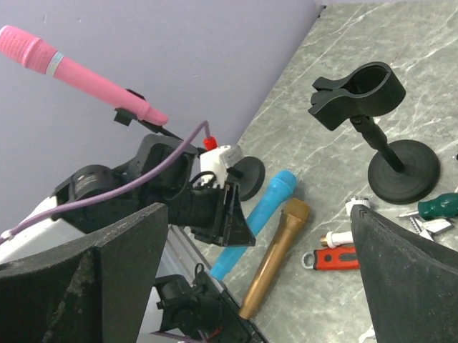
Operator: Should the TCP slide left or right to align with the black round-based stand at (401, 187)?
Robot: right
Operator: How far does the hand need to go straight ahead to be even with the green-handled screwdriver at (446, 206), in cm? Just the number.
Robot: 15.0
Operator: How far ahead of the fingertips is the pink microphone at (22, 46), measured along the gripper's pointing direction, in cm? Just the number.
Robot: 30.1
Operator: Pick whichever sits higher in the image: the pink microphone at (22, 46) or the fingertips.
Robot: the pink microphone at (22, 46)
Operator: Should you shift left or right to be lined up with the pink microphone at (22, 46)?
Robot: left
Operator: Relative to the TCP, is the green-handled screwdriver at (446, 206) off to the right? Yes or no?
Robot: yes
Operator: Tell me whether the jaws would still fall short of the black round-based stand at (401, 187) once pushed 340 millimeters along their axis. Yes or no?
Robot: no
